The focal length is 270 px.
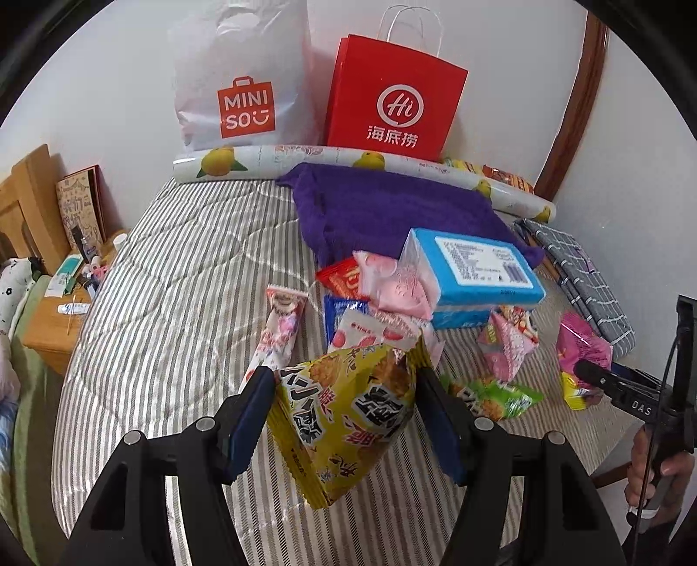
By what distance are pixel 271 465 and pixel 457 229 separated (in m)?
0.404

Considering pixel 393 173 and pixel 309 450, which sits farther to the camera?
pixel 393 173

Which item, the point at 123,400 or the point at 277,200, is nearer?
the point at 123,400

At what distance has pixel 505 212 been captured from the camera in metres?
0.521

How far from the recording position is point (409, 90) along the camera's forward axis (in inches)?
13.40

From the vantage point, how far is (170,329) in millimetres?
200

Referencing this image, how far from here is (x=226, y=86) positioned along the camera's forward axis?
0.907 ft

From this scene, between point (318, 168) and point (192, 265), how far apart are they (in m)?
0.244

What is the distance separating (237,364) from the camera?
0.632 feet

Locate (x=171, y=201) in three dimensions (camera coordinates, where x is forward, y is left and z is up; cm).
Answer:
(32.6, 26.4, 15.5)

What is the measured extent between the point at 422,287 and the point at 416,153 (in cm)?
34.7

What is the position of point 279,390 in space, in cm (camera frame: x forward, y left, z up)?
(10.4, 2.7, -3.6)

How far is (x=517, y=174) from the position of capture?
61.5cm

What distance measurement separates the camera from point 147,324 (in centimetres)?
19.6

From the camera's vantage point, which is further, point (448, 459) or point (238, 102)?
point (238, 102)

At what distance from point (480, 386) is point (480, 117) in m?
0.654

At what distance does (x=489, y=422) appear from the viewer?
6.7 cm

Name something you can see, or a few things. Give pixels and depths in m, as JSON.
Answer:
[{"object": "yellow bag", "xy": [349, 418], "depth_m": 0.088}, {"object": "striped bed", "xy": [174, 270], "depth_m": 0.245}, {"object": "red bag", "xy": [392, 92], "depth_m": 0.342}, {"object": "purple cloth", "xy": [392, 205], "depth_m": 0.400}, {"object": "blue box", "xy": [475, 270], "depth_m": 0.231}]
